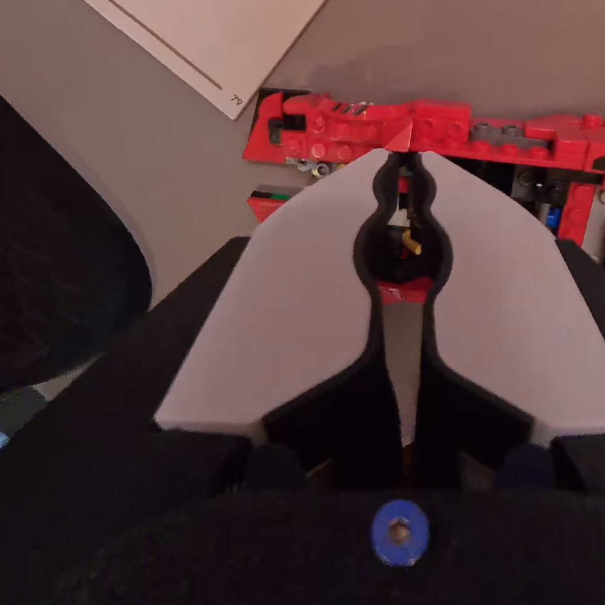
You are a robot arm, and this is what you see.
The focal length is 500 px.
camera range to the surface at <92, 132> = 0.189 m
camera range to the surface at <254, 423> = 0.071 m
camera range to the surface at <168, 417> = 0.074 m
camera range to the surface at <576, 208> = 0.129 m
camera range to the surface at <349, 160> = 0.145 m
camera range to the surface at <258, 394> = 0.074 m
